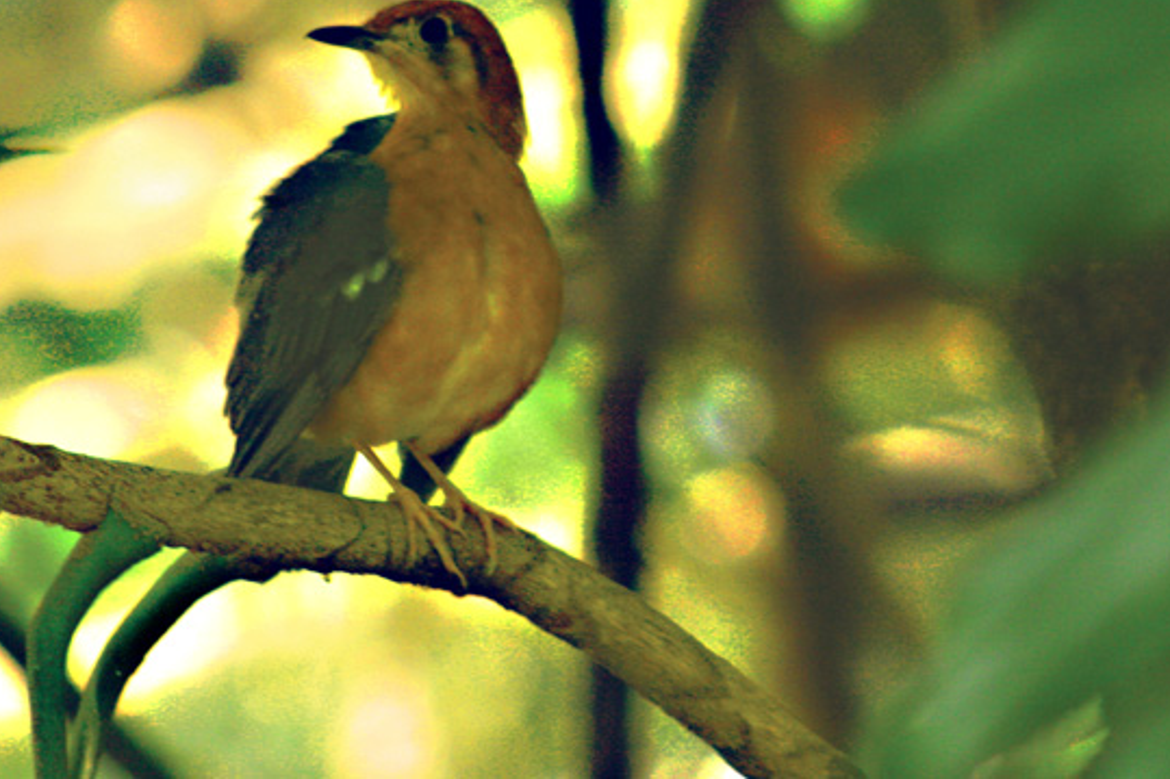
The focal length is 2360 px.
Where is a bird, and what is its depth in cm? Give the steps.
Pixel: (400, 276)
Endpoints: (409, 554), (456, 3)
Size in pixels = sqrt((456 - 409)**2 + (554 - 3)**2) = 553 px
Physical size ~ 13.9 cm
Distance from the camera = focal length * physical size / size in pixels = 2360 * 13.9 / 553 = 59.3 cm
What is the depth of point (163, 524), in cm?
45.5
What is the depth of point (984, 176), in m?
0.285
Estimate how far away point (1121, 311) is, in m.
0.534
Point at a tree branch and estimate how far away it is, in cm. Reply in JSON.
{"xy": [335, 547], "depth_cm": 48.2}
